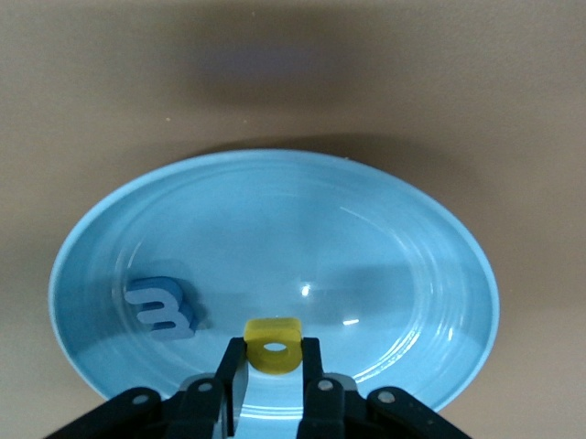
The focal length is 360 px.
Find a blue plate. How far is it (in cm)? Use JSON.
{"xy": [439, 274], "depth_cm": 15.7}
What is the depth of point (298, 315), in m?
0.178
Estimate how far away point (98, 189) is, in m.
0.144
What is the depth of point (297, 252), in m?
0.157
